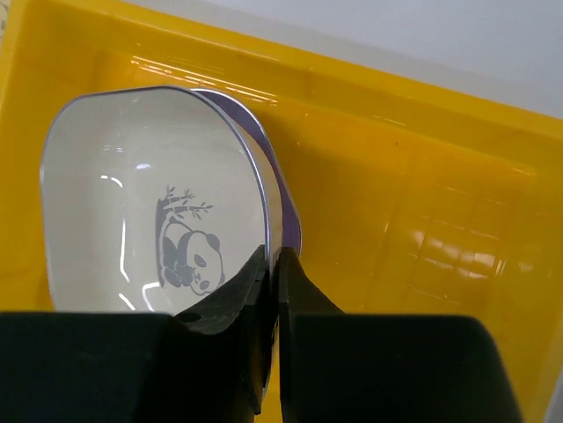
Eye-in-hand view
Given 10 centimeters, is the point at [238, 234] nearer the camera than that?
No
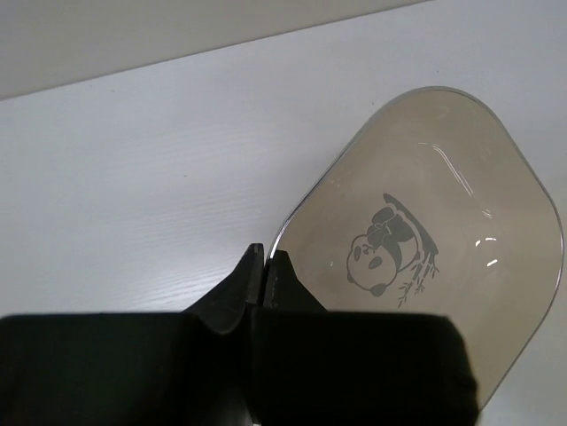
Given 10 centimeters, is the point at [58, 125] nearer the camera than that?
No
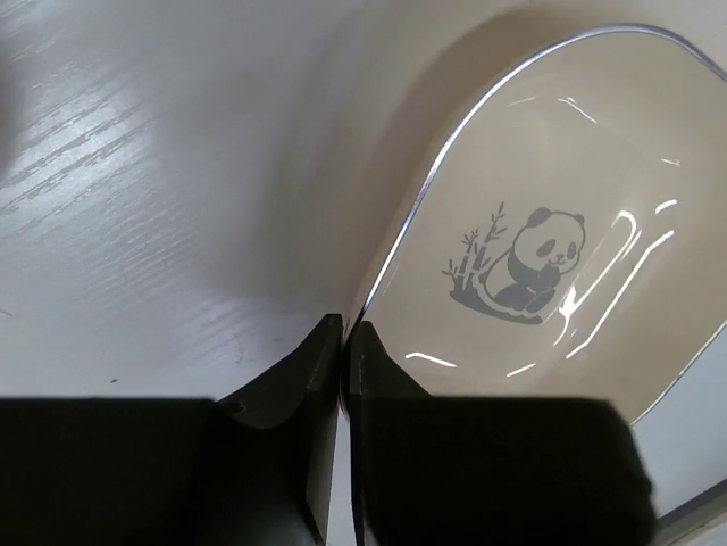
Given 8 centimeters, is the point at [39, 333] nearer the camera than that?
No
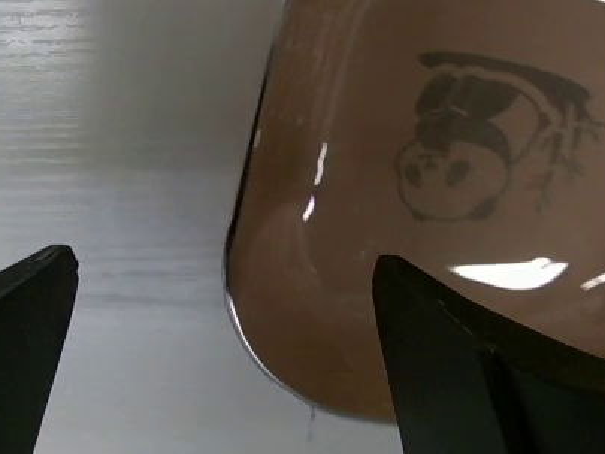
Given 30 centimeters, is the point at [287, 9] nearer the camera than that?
Yes
